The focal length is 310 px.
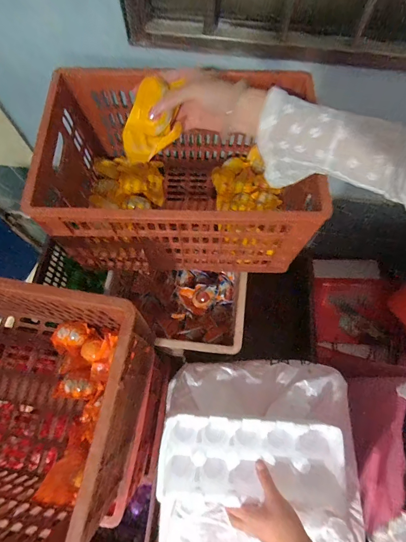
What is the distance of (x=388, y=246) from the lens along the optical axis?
106.8 cm

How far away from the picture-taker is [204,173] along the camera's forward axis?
773 mm

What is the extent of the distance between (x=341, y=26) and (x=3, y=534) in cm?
89.9

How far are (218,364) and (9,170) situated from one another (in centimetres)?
84.7

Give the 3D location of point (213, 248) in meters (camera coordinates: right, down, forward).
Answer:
(0.020, -0.043, 0.596)

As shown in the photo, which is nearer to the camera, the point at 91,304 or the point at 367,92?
the point at 91,304

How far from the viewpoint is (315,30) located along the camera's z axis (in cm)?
56.1

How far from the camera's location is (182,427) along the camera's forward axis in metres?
0.55

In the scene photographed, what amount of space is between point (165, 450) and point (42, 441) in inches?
9.46

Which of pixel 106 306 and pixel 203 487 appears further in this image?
pixel 203 487

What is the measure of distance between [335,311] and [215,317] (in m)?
0.58

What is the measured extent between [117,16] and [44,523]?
29.93 inches

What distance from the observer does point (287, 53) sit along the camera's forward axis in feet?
1.75

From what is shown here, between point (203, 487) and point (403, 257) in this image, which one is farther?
point (403, 257)

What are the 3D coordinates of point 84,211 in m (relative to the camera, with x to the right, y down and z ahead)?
(-0.175, -0.088, 0.456)

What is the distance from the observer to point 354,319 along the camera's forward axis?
1.11m

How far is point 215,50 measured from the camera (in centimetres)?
54.6

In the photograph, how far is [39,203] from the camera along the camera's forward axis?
0.47m

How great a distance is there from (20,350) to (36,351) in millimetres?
33

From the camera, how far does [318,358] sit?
1.12 metres

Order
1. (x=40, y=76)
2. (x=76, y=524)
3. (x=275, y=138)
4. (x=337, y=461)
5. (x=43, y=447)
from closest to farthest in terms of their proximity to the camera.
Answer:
(x=76, y=524) < (x=275, y=138) < (x=337, y=461) < (x=43, y=447) < (x=40, y=76)

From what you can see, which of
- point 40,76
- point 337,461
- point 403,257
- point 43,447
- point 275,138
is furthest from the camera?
point 403,257

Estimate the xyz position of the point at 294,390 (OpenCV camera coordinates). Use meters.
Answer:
(0.171, 0.222, 0.574)
